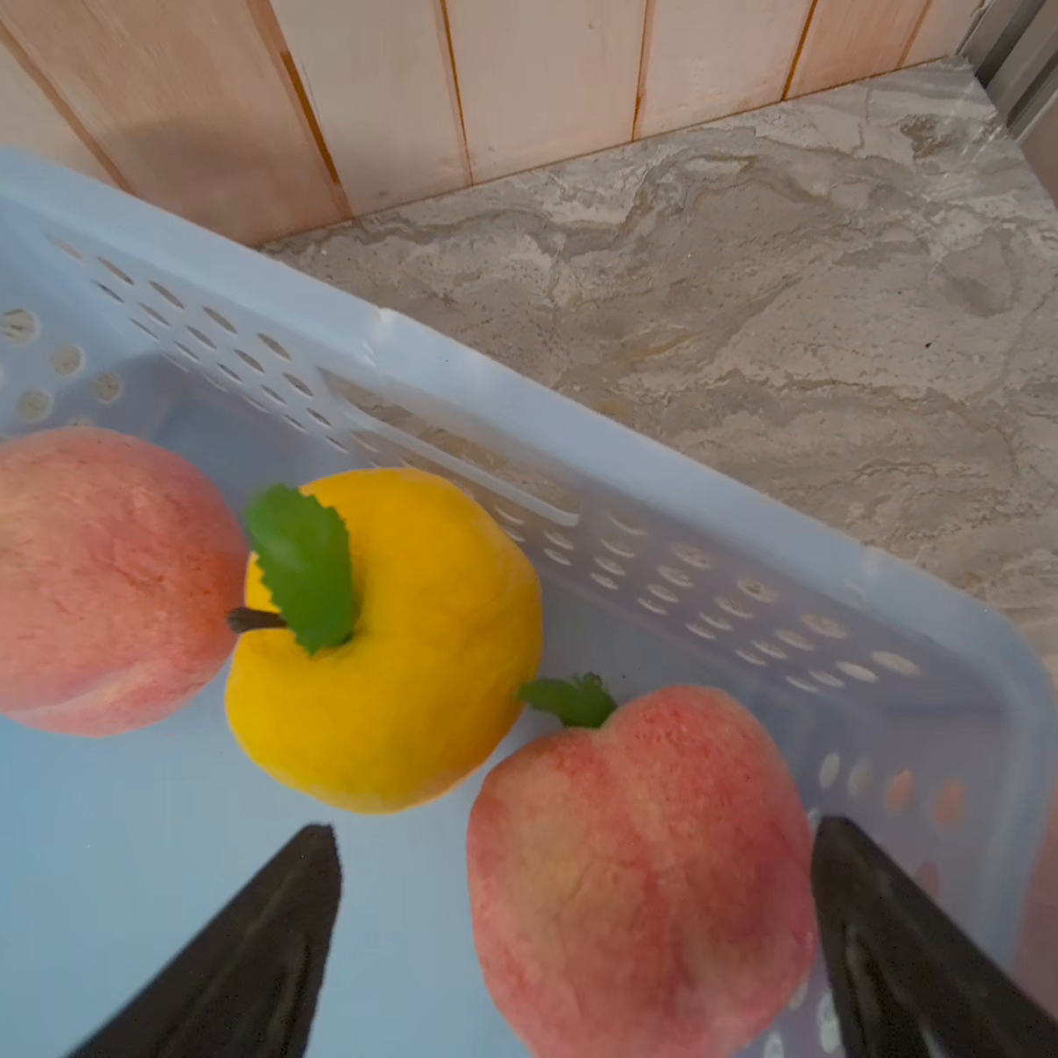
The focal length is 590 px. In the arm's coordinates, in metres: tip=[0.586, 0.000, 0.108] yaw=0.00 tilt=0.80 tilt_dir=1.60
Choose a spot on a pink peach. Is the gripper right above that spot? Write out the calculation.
Pink peach: at (638, 871)
Going straight down, the gripper lands at: (578, 841)
Offset right in the picture: about 0.012 m
Offset up in the picture: about -0.005 m
Picture right, in the arm's axes = (cos(yaw), sin(yaw)) = (cos(0.00), sin(0.00)) = (1.000, 0.000)
Picture up, in the arm's axes = (-sin(yaw), cos(yaw)) = (0.000, 1.000)
Move = offset right * picture right + offset up * picture up = 0.012 * (1.000, 0.000) + (-0.005) * (0.000, 1.000) = (0.012, -0.005) m
Target = tip + move = (0.586, 0.000) + (0.012, -0.005) = (0.598, -0.005) m
Length of the move = sqrt(0.012^2 + (-0.005)^2) = 0.013 m
Lined up (within 0.02 m)? 0.013 < 0.02, so yes
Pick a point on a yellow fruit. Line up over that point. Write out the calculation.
Yellow fruit: at (400, 659)
Going straight down, the gripper lands at: (578, 841)
Offset right in the picture: about -0.035 m
Offset up in the picture: about 0.031 m
Picture right, in the arm's axes = (cos(yaw), sin(yaw)) = (cos(0.00), sin(0.00)) = (1.000, 0.000)
Picture up, in the arm's axes = (-sin(yaw), cos(yaw)) = (0.000, 1.000)
Move = offset right * picture right + offset up * picture up = -0.035 * (1.000, 0.000) + 0.031 * (0.000, 1.000) = (-0.035, 0.031) m
Target = tip + move = (0.586, 0.000) + (-0.035, 0.031) = (0.551, 0.031) m
Length of the move = sqrt((-0.035)^2 + 0.031^2) = 0.047 m
Lined up already (within 0.02 m)? 0.047 >= 0.02, so no
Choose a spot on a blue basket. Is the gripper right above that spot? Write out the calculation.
Blue basket: at (720, 587)
Going straight down, the gripper lands at: (578, 841)
Offset right in the picture: about 0.032 m
Offset up in the picture: about 0.048 m
Picture right, in the arm's axes = (cos(yaw), sin(yaw)) = (cos(0.00), sin(0.00)) = (1.000, 0.000)
Picture up, in the arm's axes = (-sin(yaw), cos(yaw)) = (0.000, 1.000)
Move = offset right * picture right + offset up * picture up = 0.032 * (1.000, 0.000) + 0.048 * (0.000, 1.000) = (0.032, 0.048) m
Target = tip + move = (0.586, 0.000) + (0.032, 0.048) = (0.618, 0.048) m
Length of the move = sqrt(0.032^2 + 0.048^2) = 0.058 m
Lined up (within 0.02 m)? 0.058 >= 0.02, so no
